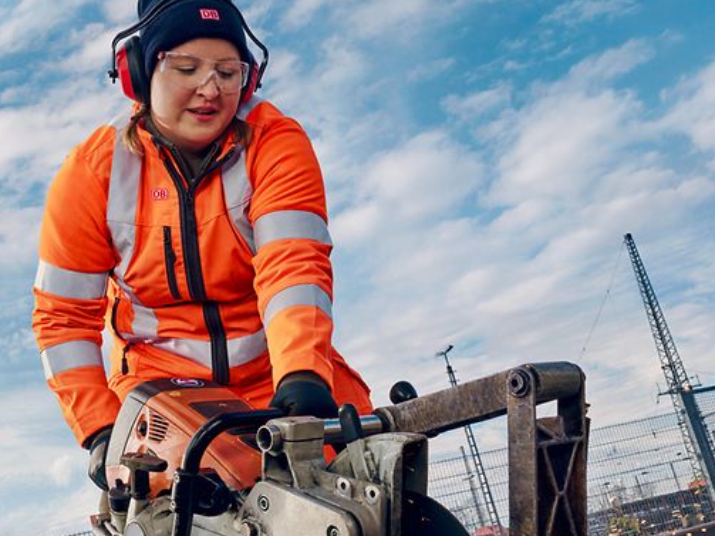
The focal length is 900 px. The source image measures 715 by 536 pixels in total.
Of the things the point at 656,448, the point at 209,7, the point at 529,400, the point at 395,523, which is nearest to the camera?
the point at 395,523

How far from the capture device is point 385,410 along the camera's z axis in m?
2.68

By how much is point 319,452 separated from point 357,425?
0.37 feet

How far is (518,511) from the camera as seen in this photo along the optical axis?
234cm

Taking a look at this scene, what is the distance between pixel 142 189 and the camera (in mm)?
2942

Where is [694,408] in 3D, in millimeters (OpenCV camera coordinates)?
(5117, 2179, 14398)

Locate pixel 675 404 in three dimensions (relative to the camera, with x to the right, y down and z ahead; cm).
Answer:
(490, 214, 1457)

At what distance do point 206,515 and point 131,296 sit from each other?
0.92 m

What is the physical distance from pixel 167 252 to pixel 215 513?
913 mm

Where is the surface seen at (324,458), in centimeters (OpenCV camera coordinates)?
(-8, 46, 216)

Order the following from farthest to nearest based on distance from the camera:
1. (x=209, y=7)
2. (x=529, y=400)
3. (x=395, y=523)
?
(x=209, y=7)
(x=529, y=400)
(x=395, y=523)

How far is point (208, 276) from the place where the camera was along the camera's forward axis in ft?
9.32

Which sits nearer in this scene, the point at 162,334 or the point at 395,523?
the point at 395,523

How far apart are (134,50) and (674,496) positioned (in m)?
12.9

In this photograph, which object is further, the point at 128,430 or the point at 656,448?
the point at 656,448

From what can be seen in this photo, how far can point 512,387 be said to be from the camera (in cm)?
237

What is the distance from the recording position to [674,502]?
1390 cm

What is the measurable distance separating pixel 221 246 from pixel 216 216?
0.32 feet

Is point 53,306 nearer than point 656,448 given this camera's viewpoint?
Yes

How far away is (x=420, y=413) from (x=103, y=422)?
1030mm

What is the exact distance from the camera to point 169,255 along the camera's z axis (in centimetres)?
284

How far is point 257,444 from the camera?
7.52 feet

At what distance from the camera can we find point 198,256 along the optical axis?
2.83 metres
